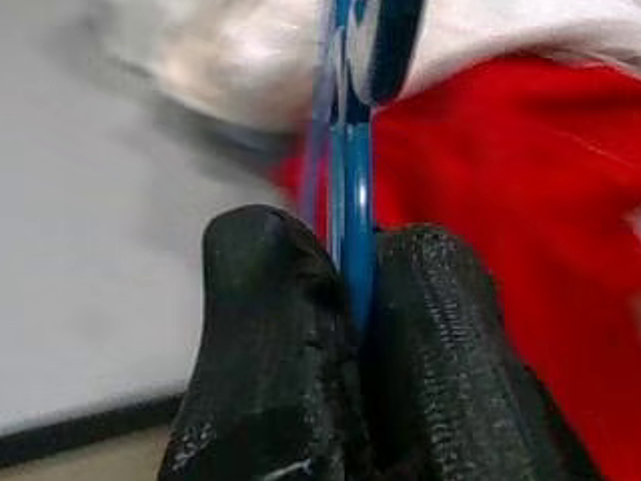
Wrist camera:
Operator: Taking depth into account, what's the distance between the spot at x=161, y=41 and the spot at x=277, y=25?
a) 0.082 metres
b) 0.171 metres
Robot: a
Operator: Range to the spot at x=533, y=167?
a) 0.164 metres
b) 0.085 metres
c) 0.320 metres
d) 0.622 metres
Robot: c
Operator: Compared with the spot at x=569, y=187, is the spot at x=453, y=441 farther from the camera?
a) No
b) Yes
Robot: a
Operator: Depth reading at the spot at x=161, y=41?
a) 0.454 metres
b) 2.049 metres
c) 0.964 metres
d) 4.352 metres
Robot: a
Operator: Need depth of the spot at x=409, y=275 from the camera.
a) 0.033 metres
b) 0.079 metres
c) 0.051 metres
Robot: b
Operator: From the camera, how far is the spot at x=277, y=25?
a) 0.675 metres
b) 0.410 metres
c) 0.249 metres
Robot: b
